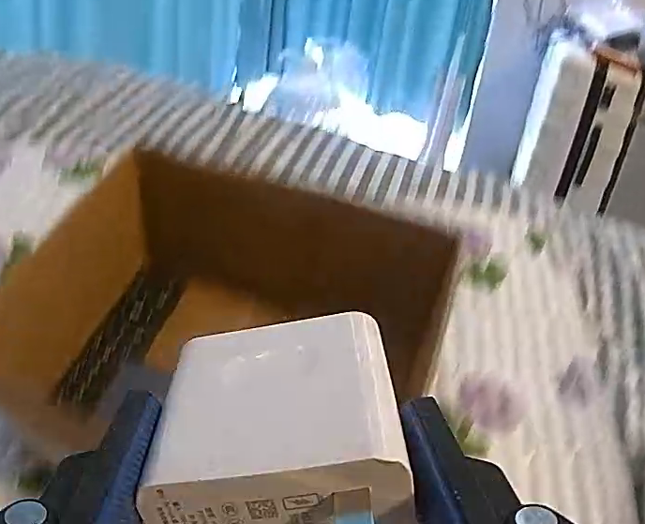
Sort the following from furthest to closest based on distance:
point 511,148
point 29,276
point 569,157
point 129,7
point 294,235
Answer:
point 511,148, point 569,157, point 129,7, point 294,235, point 29,276

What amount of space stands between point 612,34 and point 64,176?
5.114ft

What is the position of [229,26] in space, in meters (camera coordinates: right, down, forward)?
(-0.345, -0.894, 2.052)

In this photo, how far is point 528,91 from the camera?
6.443 feet

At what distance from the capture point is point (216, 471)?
0.284 feet

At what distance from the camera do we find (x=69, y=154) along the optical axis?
0.51 meters

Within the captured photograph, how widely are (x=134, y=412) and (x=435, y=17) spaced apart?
2.21 m

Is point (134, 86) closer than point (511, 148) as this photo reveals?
Yes

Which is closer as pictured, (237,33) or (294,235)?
(294,235)

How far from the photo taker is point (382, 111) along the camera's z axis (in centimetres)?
229.7

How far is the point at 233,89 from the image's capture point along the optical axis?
2.29 metres

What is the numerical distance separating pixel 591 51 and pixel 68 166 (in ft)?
4.96

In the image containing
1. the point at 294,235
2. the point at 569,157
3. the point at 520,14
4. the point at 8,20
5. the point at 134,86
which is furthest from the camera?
the point at 520,14

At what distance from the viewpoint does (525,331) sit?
417 millimetres

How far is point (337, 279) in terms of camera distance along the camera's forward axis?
38.6 cm

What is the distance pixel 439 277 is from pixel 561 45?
154.7 cm

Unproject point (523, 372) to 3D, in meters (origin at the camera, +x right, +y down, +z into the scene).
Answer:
(0.142, 0.078, 0.387)

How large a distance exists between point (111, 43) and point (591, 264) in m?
1.41

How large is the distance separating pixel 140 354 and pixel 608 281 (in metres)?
0.39

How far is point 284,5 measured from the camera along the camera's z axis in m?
2.16

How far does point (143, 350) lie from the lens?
357 mm

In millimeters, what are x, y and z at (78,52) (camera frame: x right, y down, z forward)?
(-630, -550, 1343)

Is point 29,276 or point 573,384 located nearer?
point 29,276
